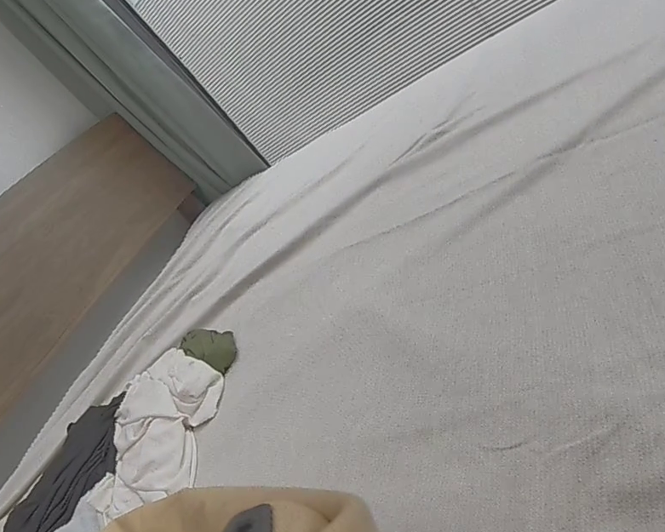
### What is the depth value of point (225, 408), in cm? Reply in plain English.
Looking through the camera, point (225, 408) is about 48.5 cm away.

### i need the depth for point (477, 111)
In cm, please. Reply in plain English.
The distance from the camera to point (477, 111) is 65.1 cm.

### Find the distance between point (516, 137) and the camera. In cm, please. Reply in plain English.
The z-distance from the camera to point (516, 137) is 51.5 cm.

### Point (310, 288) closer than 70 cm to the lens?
yes

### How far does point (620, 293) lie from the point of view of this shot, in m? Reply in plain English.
From the lens, point (620, 293) is about 0.275 m away.

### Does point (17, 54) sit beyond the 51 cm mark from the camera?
yes

